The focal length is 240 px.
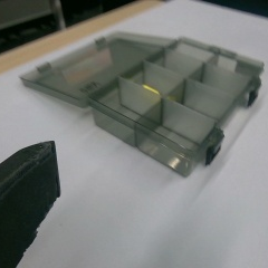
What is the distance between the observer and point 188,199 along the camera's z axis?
0.222 metres

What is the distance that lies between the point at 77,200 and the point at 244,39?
42.7 cm

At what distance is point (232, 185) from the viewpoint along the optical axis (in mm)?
229

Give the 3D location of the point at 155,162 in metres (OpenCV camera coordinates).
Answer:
(0.023, 0.030, 0.252)

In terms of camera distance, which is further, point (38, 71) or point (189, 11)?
point (189, 11)

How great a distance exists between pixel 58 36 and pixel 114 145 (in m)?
0.350

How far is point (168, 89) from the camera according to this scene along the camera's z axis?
1.025ft

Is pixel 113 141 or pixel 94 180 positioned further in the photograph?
pixel 113 141

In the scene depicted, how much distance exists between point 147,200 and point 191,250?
57mm

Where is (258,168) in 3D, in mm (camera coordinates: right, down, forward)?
(130, 36, 243)

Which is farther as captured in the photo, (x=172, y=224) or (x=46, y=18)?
(x=46, y=18)

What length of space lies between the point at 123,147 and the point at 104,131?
0.035m

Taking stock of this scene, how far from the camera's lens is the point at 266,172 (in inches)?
9.39

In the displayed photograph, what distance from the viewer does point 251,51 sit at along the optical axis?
42.0 cm

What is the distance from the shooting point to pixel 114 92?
295mm

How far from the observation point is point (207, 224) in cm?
20.4

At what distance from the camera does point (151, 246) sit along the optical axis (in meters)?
0.195
